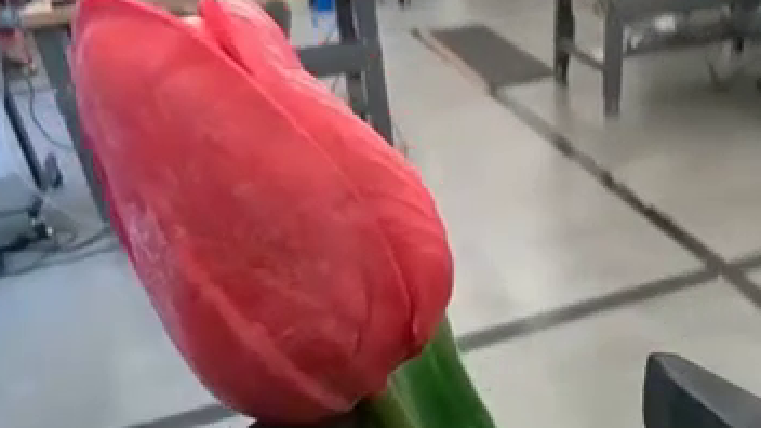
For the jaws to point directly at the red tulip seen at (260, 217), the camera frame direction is up.
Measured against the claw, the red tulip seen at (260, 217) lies left.
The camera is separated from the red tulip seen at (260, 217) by 8 centimeters.
